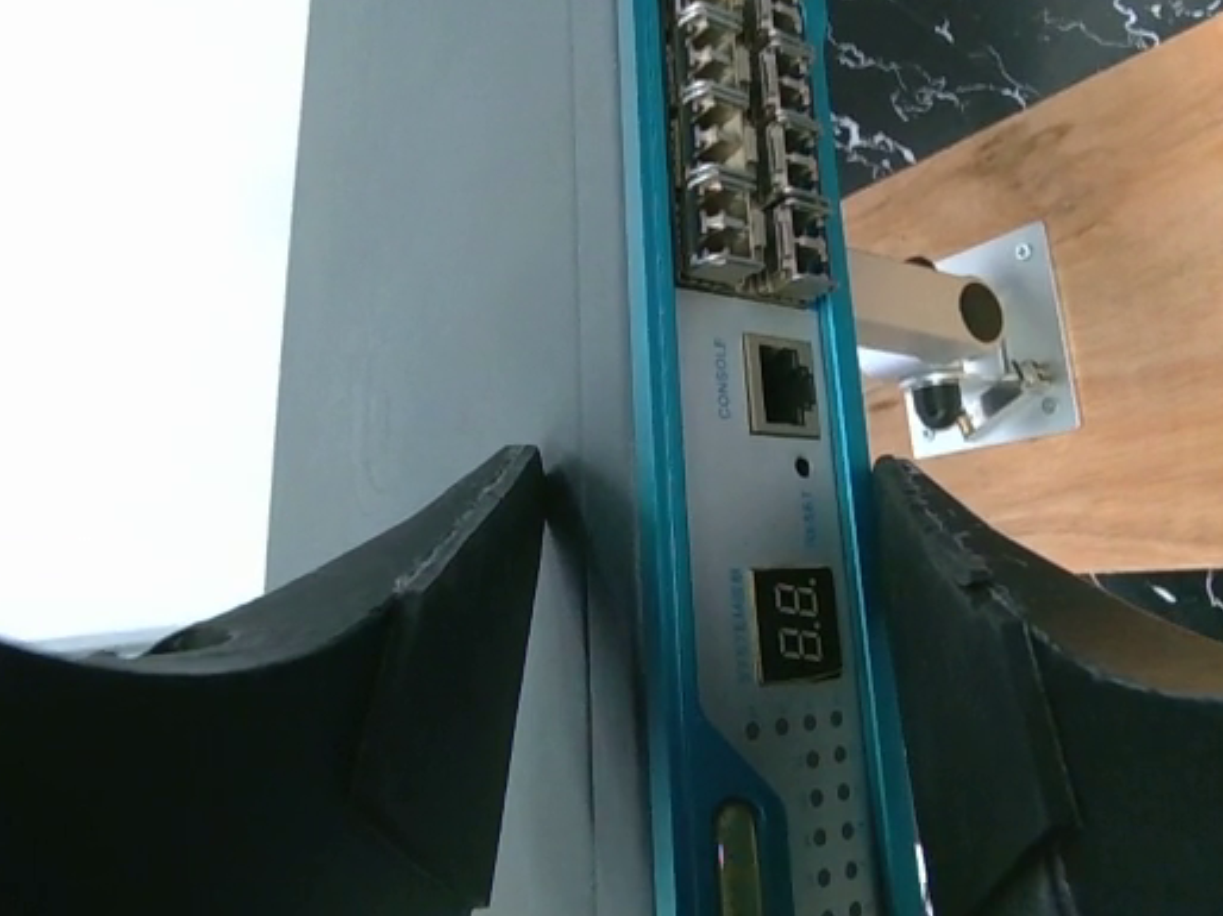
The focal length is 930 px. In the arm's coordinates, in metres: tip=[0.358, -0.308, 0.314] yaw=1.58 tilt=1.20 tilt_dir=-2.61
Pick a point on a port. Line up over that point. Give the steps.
Port: pixel (779, 362)
Spot straight below the gripper: (714, 478)
Gap right in the picture ≈ 0.014 m
Gap up in the picture ≈ 0.018 m
Picture right, in the arm's axes = (cos(yaw), sin(yaw)) = (cos(1.58), sin(1.58)) = (-0.009, 1.000)
Picture up, in the arm's axes = (-sin(yaw), cos(yaw)) = (-1.000, -0.009)
Move = gap right × picture right + gap up × picture up = 0.014 × (-0.009, 1.000) + 0.018 × (-1.000, -0.009) = (-0.018, 0.014) m
Goal = tip + move = (0.358, -0.308) + (-0.018, 0.014) = (0.340, -0.294) m
Length of the move = √((-0.018)² + 0.014²) = 0.023 m
Lined up already (within 0.02 m)? 0.023 ≥ 0.02, so no
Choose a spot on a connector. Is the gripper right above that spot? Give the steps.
Connector: pixel (719, 217)
Spot straight below the gripper: (714, 478)
Gap right in the picture ≈ 0.017 m
Gap up in the picture ≈ 0.037 m
Picture right, in the arm's axes = (cos(yaw), sin(yaw)) = (cos(1.58), sin(1.58)) = (-0.009, 1.000)
Picture up, in the arm's axes = (-sin(yaw), cos(yaw)) = (-1.000, -0.009)
Move = gap right × picture right + gap up × picture up = 0.017 × (-0.009, 1.000) + 0.037 × (-1.000, -0.009) = (-0.037, 0.017) m
Goal = tip + move = (0.358, -0.308) + (-0.037, 0.017) = (0.321, -0.291) m
Length of the move = √((-0.037)² + 0.017²) = 0.041 m
Lined up (within 0.02 m)? 0.041 ≥ 0.02, so no
